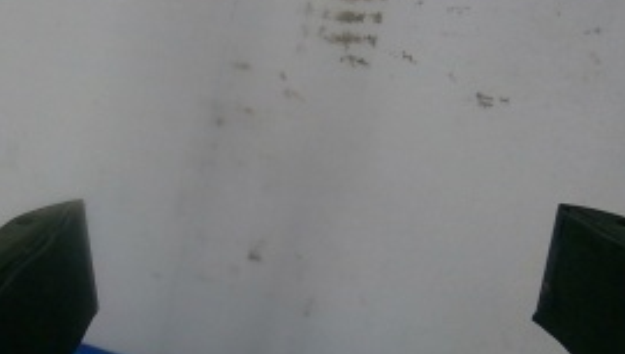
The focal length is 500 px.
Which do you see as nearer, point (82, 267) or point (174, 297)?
point (82, 267)

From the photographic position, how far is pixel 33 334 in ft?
0.233

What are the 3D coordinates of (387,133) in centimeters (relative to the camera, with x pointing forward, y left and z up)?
(26.7, -3.8, 2.2)

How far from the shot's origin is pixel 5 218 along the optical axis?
11.05 inches

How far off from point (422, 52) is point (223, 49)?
103mm

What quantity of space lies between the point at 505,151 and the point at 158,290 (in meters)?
0.201

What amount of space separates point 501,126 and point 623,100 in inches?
2.29

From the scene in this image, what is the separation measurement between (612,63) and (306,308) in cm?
19.6

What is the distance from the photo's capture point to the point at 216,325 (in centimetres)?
27.6

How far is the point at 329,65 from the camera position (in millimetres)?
267

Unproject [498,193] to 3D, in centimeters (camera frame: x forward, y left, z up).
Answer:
(26.6, -9.4, -0.9)

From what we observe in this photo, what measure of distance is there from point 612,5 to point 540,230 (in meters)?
0.113

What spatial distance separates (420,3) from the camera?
0.863 feet

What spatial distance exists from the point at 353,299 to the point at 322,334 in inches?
1.02

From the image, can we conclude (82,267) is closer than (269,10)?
Yes

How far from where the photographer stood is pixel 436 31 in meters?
0.263

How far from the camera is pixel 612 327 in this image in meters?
0.082

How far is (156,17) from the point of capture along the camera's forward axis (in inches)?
10.62

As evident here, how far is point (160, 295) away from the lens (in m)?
0.277

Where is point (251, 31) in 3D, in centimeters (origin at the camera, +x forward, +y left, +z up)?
(26.8, 3.3, 7.7)

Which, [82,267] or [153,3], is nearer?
[82,267]
